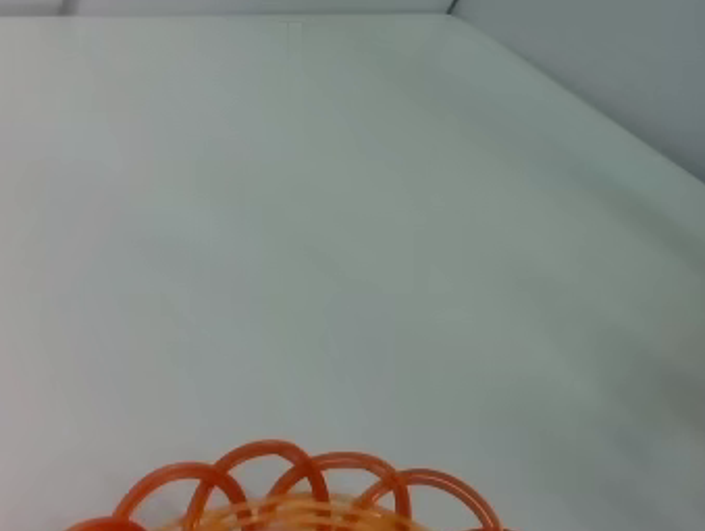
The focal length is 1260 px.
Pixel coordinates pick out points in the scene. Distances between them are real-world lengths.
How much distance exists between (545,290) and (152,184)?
18.7 centimetres

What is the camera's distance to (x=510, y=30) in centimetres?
87.3

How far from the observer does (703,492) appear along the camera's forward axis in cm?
48.0

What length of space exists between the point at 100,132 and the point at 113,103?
0.030 m

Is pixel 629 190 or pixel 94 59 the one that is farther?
pixel 629 190

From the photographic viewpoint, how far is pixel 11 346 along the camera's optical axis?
14.60 inches

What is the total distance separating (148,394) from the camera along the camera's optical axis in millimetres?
380

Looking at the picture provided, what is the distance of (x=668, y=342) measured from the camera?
1.914ft

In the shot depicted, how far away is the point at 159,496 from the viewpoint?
0.345m

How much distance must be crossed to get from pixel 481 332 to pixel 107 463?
20.3 centimetres

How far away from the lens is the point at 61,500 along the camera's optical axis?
32.8 cm

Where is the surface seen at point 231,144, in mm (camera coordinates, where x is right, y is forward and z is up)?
(-52, 550, 52)

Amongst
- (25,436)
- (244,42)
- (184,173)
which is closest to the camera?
(25,436)

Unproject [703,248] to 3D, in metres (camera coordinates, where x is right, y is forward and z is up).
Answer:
(0.199, 0.715, 0.009)

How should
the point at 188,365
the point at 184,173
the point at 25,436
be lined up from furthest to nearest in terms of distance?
the point at 184,173 > the point at 188,365 > the point at 25,436

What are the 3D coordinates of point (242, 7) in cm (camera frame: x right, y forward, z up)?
(-6.0, 69.2, 14.1)

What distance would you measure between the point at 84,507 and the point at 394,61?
1.529 feet

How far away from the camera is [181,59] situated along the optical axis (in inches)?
23.90

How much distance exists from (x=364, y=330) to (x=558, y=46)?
44.7 centimetres

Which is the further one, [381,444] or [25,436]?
[381,444]

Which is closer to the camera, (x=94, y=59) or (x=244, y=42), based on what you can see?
(x=94, y=59)

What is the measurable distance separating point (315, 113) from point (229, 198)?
12.8 cm

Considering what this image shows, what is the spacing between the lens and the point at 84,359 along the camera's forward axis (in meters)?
0.381
